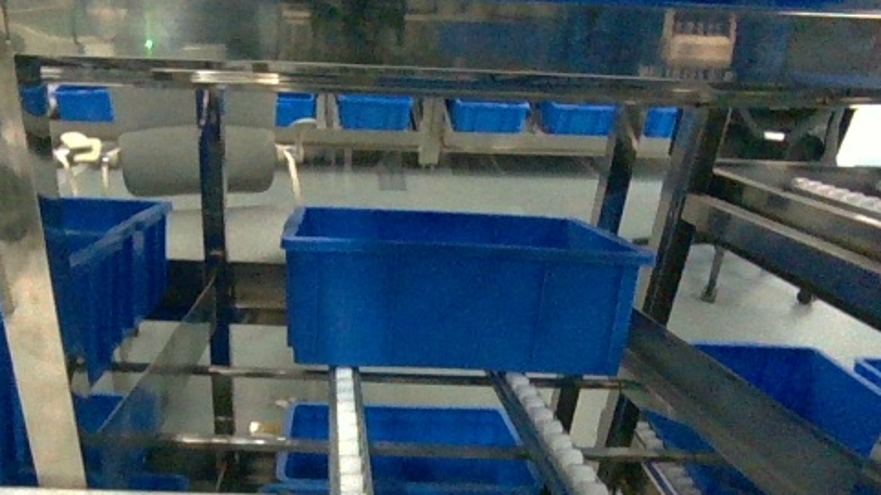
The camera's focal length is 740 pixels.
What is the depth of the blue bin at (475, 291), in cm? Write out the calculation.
Actual span ≈ 44.1 cm
Edges: (288, 284), (630, 298)
Apparent span = √((630 − 288)² + (298 − 284)²) = 342 px
Depth = focal length × actual span ÷ apparent span = 740 × 44.1 ÷ 342 = 95.4 cm
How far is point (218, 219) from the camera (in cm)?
115.7
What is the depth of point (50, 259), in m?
0.47
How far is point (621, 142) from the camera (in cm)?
110.2
